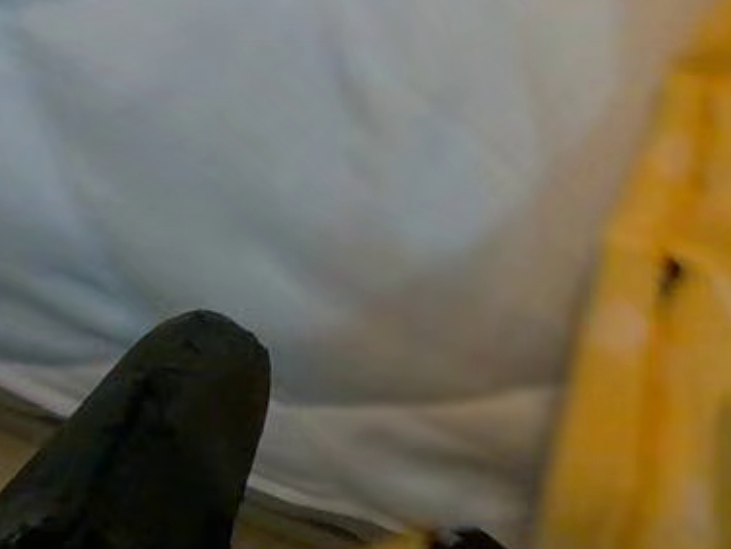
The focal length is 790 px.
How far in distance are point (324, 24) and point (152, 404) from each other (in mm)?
118

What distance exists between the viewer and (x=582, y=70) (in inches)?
6.89

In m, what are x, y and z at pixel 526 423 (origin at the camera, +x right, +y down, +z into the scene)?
(0.039, 0.037, 0.191)

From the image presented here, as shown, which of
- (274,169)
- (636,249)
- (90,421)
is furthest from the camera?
(274,169)

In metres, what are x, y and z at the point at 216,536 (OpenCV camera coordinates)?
(-0.015, 0.026, 0.081)

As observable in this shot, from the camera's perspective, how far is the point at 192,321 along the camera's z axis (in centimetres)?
10.2

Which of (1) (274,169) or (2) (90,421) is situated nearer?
(2) (90,421)

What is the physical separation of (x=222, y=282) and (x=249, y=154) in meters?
0.03

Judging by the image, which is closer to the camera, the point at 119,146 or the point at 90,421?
the point at 90,421

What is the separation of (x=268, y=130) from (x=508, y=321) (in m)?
0.07

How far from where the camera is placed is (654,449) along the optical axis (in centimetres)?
13.8

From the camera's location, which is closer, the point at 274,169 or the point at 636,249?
the point at 636,249

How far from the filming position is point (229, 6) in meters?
0.17

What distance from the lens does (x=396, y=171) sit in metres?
0.17

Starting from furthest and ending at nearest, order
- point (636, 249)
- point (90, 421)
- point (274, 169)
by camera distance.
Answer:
point (274, 169)
point (636, 249)
point (90, 421)

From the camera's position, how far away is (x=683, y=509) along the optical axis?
0.13 metres

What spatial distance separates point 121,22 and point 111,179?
3.3 cm

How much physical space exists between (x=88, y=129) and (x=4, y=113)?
0.058ft

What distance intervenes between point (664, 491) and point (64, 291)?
0.14 meters

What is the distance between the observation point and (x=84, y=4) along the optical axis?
0.578ft

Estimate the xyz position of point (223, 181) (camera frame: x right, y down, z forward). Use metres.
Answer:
(-0.031, -0.020, 0.178)

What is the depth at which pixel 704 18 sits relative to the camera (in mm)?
161

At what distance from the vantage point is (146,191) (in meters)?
0.18
